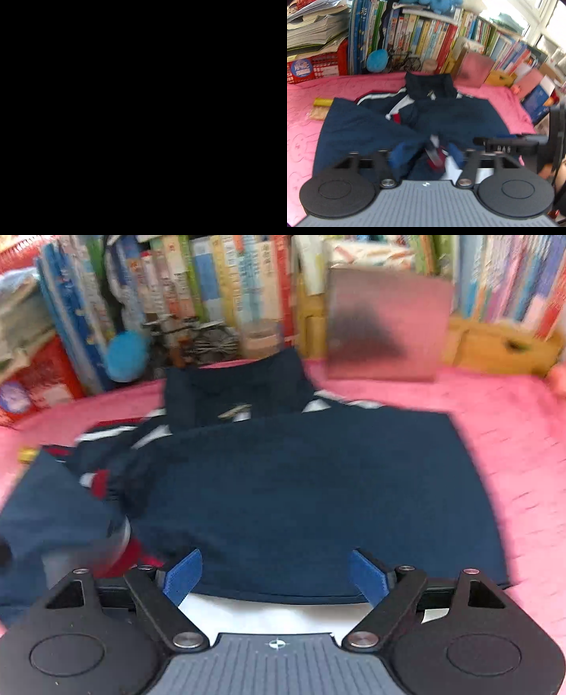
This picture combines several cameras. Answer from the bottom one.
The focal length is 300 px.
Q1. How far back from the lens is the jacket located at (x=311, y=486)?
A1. 10.1 inches.

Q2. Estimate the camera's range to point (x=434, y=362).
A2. 14.2 inches.

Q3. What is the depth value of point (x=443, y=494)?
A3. 9.7 inches.

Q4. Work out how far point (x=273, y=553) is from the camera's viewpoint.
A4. 8.7 inches.

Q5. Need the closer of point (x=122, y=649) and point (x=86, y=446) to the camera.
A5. Point (x=122, y=649).

